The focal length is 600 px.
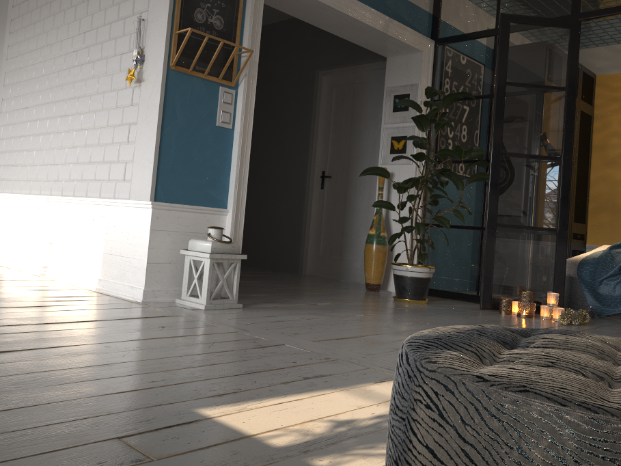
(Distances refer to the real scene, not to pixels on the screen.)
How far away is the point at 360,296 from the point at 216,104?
1.96m

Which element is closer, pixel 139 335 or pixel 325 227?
pixel 139 335

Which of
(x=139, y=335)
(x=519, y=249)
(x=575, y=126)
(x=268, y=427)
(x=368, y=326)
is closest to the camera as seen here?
(x=268, y=427)

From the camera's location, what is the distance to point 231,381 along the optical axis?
6.53 feet

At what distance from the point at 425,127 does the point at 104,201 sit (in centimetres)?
256

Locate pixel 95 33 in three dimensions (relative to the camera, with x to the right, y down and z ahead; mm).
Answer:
(-1508, -1399, 4199)

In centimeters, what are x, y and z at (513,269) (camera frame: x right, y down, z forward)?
(156, 28, 464)

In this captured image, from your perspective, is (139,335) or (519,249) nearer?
(139,335)

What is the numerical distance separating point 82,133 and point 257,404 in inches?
122

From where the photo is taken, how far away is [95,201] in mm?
4058

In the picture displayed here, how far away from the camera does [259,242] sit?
7259mm

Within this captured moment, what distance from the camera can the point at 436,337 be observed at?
3.38 ft

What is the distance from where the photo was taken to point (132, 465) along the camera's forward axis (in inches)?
50.3

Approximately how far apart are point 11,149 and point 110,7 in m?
1.77

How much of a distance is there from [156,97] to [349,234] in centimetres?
327

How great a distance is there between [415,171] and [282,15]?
284 centimetres

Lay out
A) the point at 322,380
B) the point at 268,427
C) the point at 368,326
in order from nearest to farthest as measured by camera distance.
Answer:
1. the point at 268,427
2. the point at 322,380
3. the point at 368,326

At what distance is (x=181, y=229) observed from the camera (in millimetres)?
3756

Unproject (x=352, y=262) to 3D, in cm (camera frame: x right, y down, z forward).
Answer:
(44, 30, 640)

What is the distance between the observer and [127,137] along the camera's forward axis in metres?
3.81

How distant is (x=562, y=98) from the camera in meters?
4.64

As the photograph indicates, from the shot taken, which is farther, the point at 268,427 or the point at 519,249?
the point at 519,249

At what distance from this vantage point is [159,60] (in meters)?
3.60
